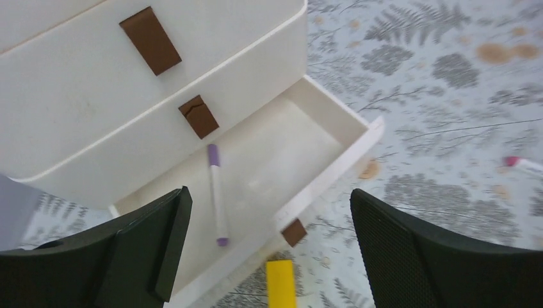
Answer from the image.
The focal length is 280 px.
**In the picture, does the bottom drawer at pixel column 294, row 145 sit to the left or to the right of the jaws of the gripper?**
Right

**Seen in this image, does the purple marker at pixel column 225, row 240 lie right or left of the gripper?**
Left

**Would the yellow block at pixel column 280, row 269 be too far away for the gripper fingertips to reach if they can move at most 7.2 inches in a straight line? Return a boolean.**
False

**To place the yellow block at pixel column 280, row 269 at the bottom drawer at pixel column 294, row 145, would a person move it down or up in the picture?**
Up

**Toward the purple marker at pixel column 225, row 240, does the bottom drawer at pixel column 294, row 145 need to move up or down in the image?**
Down

